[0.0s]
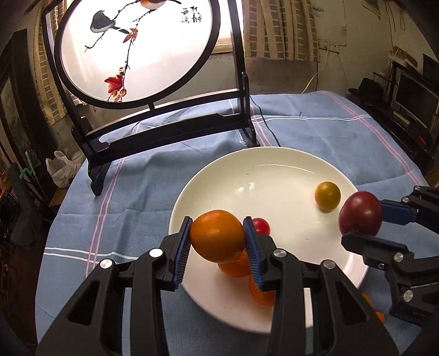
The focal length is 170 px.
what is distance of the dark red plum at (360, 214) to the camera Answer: About 3.1 inches.
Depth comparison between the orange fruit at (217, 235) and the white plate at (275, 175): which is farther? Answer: The white plate.
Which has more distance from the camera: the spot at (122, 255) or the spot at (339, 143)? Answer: The spot at (339, 143).
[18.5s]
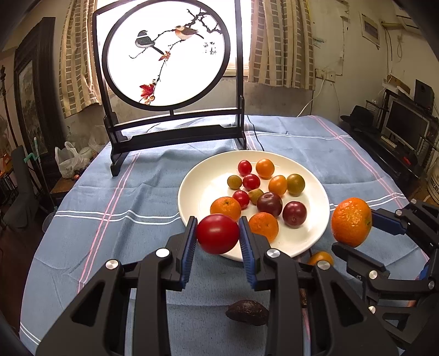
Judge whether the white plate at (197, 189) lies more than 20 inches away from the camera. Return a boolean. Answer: False
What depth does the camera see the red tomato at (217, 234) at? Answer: About 4.1 inches.
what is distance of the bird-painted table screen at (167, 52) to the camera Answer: About 11.2 inches.
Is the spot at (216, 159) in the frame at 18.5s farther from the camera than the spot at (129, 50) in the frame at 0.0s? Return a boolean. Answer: True
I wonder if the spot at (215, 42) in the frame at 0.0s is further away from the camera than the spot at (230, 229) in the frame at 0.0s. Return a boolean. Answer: True
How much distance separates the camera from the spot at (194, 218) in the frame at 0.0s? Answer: About 8.3 inches.
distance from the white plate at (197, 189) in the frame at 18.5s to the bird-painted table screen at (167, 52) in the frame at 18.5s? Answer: About 12.3 inches.
